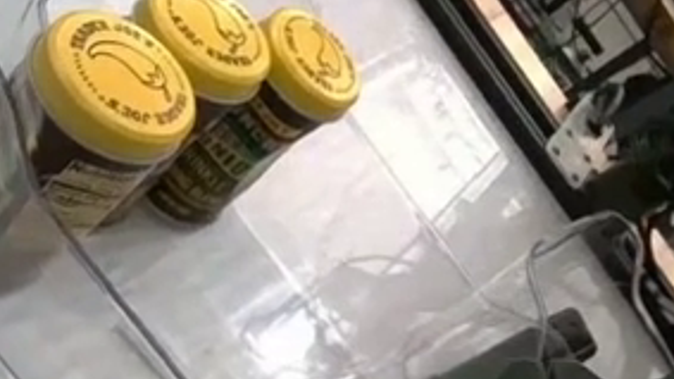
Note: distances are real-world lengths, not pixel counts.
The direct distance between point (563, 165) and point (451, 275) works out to 223 millimeters.
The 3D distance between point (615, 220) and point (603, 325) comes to 108 millimeters.
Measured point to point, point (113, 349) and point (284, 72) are 132 millimeters apart.
